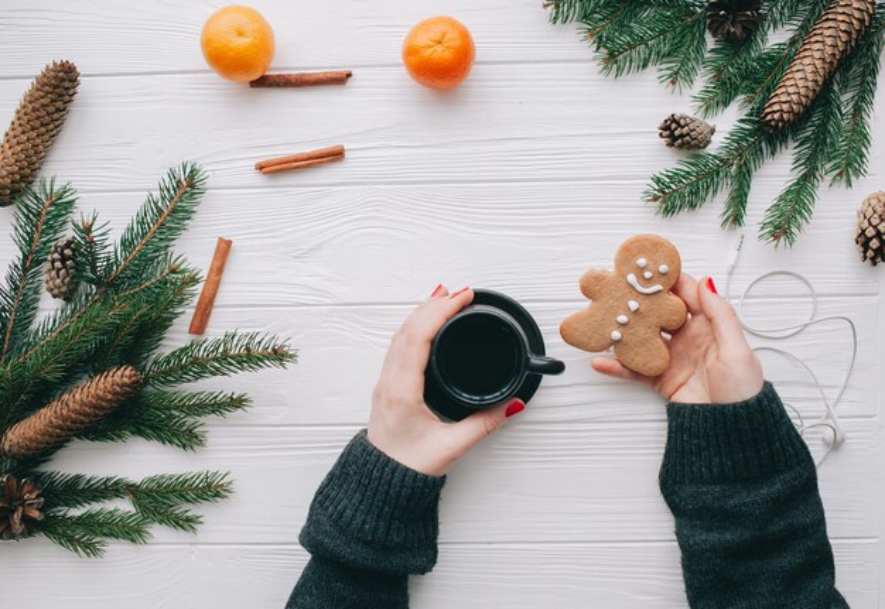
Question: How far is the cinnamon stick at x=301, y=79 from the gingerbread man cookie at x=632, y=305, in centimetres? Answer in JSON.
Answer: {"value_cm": 32.7}

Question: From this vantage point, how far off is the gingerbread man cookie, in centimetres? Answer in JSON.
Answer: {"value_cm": 86.4}

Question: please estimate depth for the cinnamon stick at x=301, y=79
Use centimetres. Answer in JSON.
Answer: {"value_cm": 92.2}

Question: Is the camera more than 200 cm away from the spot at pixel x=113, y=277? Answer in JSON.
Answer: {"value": false}

